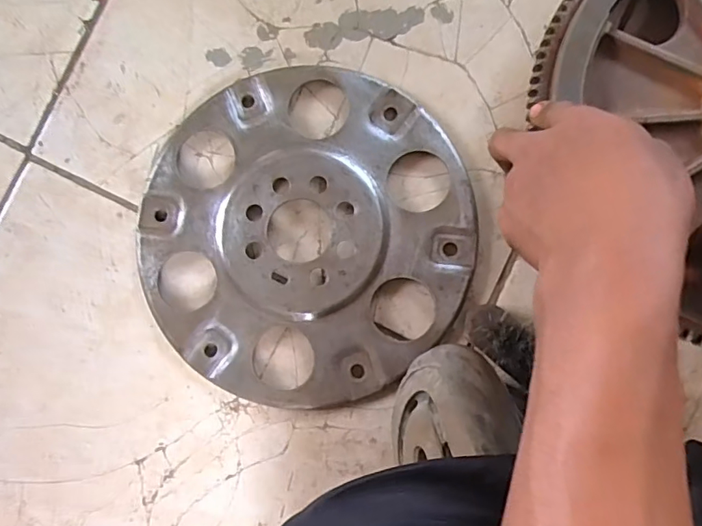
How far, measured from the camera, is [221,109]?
41.9 centimetres

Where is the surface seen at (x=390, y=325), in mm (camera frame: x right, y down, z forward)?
(30, 48, 403)

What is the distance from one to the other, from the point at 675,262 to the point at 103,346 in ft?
1.307

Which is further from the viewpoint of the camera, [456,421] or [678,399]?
[456,421]

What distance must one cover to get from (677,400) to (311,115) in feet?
1.048

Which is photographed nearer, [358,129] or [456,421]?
[456,421]

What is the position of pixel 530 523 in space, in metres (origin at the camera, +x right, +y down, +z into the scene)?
(0.065, 0.095, 0.190)

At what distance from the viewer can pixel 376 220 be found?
397 millimetres

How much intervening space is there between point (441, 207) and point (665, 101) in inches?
6.61

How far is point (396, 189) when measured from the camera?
407 mm

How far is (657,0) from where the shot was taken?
1.312ft

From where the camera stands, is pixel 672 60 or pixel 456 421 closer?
pixel 456 421

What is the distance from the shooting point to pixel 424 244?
397 millimetres

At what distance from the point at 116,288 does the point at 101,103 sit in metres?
0.154

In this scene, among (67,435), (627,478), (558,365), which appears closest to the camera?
(627,478)

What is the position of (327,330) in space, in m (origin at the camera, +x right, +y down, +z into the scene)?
(-0.018, 0.051, 0.396)

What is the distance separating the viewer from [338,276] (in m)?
0.397

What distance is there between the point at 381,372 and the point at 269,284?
108mm

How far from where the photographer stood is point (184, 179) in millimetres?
418

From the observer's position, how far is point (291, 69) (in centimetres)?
41.8

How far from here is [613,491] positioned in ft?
0.592

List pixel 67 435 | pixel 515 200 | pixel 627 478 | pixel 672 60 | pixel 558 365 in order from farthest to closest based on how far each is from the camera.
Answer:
pixel 67 435 > pixel 672 60 > pixel 515 200 > pixel 558 365 > pixel 627 478

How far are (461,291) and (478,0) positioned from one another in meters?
0.232
